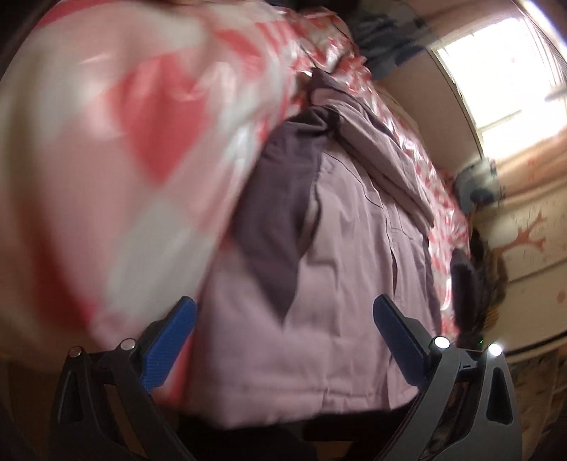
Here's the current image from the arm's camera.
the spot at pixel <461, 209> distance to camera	115.4 centimeters.
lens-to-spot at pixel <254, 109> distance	17.2 centimeters.
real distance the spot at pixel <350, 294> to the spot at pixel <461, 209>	150.7 centimeters.
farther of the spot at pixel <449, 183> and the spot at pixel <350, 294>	The spot at pixel <449, 183>.
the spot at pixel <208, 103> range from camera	10.3 centimeters.
